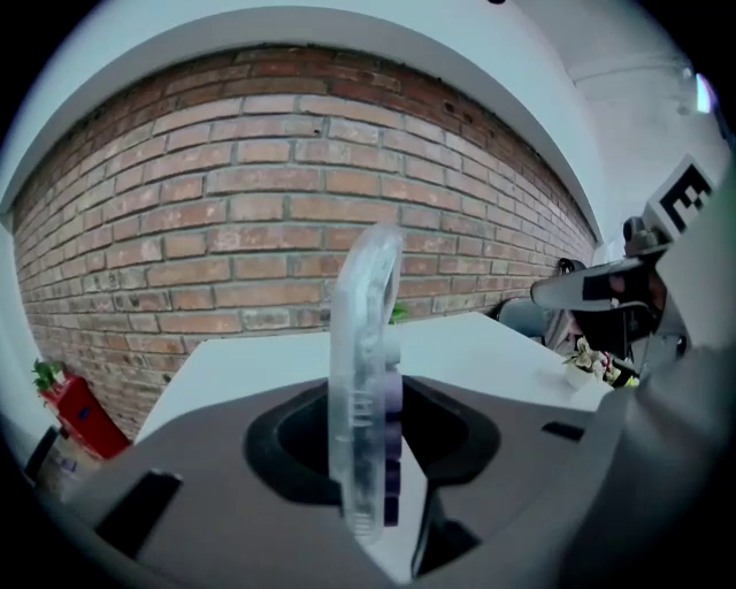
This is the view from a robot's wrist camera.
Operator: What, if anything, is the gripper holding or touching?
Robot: The gripper is holding a translucent, pale object with a row of small purple protrusions along one side.
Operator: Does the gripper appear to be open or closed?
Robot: Closed around an object
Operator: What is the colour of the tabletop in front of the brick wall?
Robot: White
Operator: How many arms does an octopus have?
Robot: An octopus has eight arms.
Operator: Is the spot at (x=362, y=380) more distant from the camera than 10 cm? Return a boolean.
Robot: false
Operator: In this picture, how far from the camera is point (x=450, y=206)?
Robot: around 39.9 cm
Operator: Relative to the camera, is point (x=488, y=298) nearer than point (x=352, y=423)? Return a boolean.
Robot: false
